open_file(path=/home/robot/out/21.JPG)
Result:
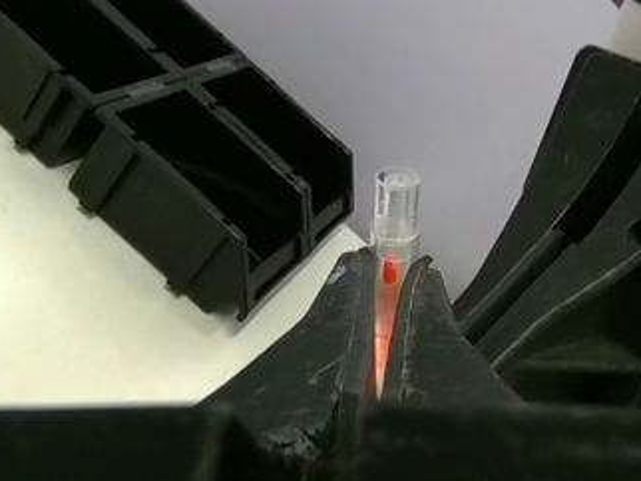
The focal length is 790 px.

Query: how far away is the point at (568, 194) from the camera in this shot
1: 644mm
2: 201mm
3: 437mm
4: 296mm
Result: 2
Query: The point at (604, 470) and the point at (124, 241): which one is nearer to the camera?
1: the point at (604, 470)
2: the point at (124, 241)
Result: 1
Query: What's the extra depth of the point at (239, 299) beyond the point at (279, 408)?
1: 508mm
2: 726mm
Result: 1
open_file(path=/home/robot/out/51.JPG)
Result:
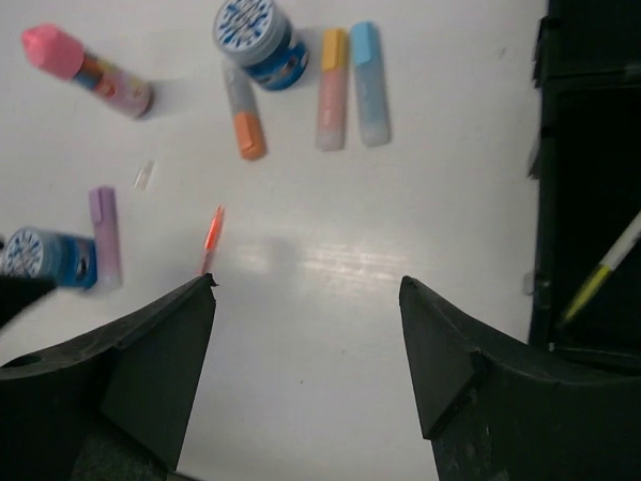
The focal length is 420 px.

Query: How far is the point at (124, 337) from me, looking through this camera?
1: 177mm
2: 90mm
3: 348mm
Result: 2
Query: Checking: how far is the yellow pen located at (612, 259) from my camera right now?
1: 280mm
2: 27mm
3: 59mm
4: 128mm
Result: 1
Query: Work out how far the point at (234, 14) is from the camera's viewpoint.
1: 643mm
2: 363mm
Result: 2
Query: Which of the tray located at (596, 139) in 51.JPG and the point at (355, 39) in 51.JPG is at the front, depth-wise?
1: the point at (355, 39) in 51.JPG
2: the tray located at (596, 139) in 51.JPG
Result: 2
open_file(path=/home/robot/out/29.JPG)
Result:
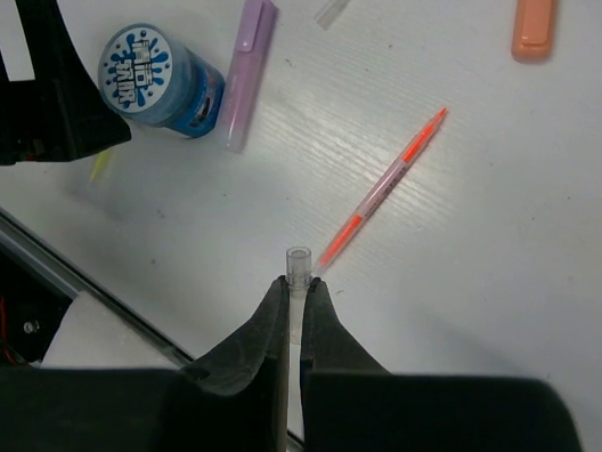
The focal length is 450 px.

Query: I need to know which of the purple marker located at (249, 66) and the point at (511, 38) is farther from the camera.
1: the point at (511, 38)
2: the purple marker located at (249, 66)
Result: 2
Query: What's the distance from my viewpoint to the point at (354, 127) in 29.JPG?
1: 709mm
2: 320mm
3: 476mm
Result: 2
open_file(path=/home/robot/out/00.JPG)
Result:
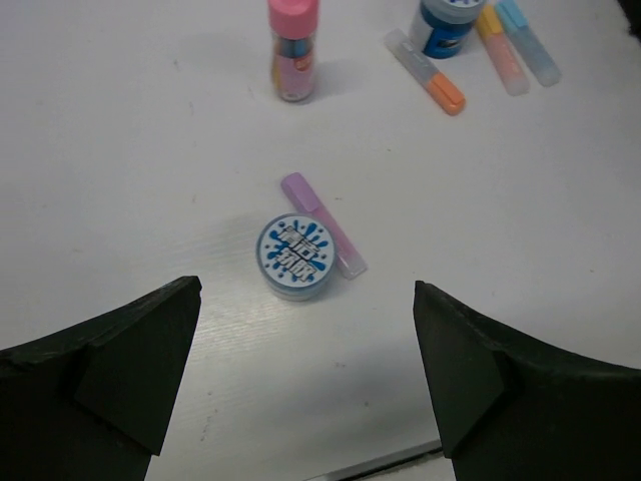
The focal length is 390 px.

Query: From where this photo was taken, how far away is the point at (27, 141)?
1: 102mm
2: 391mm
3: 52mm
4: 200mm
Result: 2
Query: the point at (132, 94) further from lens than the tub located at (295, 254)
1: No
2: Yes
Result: 2
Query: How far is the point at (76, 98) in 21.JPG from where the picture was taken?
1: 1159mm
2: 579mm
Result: 2
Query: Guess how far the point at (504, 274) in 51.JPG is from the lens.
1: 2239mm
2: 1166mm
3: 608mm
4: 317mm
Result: 4
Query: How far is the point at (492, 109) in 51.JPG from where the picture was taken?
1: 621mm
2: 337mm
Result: 2
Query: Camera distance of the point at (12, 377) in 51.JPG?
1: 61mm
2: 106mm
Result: 1
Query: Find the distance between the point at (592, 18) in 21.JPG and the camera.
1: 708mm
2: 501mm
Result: 1
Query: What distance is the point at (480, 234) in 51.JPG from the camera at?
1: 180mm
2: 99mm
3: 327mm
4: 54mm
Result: 3
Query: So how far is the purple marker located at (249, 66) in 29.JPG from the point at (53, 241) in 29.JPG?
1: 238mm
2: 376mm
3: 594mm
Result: 1
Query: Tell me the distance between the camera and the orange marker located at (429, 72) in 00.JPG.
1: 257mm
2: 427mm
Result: 2
